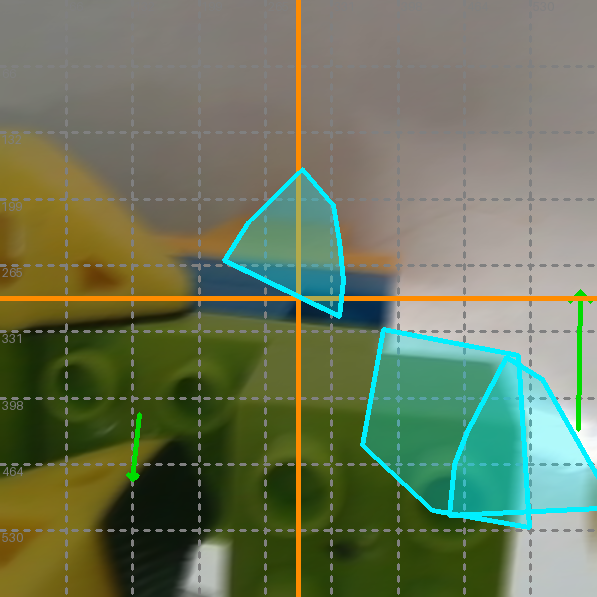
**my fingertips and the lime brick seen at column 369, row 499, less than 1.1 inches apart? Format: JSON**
{"result": true}

